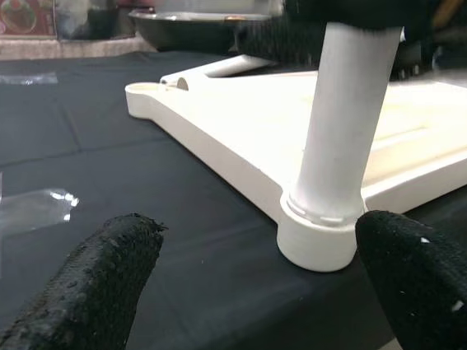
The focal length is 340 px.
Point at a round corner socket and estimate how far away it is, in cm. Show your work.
Pixel: (316, 247)
Opposite edges: (278, 223), (353, 256)
Apparent size = sqrt((353 - 278)^2 + (256 - 223)^2) = 82 px
Physical size: about 5.0 cm
Depth = focal length * physical size / apparent size = 340 * 5.0 / 82 = 20.7 cm
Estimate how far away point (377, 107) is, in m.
0.17
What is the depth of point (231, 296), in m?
0.19
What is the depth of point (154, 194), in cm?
28.0
